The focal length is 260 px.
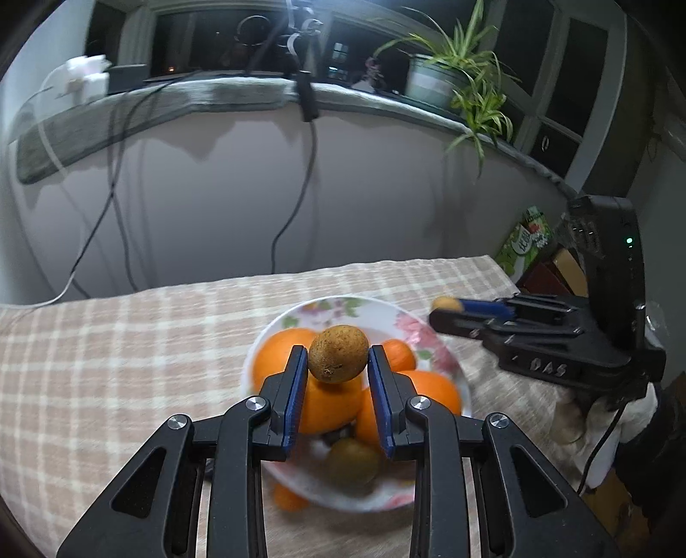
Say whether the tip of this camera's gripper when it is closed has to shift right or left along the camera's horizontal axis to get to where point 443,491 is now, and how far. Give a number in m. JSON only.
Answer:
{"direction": "right", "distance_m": 0.025}

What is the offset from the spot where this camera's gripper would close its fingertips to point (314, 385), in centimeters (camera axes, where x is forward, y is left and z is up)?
(0.0, 1.2, -1.8)

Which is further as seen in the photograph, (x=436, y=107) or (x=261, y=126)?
(x=436, y=107)

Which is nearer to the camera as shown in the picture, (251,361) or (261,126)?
(251,361)

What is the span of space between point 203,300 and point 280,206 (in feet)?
0.69

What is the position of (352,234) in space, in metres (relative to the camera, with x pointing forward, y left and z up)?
(0.489, -0.027, 0.094)

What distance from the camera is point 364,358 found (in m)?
0.12

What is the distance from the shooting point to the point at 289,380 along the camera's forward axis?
93mm

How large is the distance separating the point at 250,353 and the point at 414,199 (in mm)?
429

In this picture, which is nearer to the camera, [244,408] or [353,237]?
[244,408]

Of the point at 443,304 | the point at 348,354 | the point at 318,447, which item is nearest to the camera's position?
the point at 348,354

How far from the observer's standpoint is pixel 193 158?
11.03 inches

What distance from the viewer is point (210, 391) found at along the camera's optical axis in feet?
0.59

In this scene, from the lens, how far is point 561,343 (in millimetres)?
101

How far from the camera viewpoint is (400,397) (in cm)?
8.2

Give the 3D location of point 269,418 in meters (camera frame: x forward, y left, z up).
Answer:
(0.074, 0.022, -0.043)

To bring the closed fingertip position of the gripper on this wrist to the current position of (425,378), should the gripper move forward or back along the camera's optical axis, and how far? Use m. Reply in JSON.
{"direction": "forward", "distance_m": 0.026}

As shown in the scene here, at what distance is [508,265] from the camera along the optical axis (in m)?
0.73

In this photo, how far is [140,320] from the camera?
7.93 inches

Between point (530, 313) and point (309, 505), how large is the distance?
0.708 feet

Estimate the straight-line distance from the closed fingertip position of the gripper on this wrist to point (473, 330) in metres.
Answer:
0.09

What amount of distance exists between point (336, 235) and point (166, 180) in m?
0.31

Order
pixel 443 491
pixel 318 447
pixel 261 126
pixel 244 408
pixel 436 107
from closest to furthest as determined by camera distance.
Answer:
pixel 443 491, pixel 244 408, pixel 318 447, pixel 261 126, pixel 436 107

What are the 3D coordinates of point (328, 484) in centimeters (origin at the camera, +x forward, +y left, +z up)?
(12.9, 0.6, -12.4)

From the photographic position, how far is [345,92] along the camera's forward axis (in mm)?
287

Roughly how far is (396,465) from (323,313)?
0.14 m

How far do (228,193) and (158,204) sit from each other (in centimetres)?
10.7
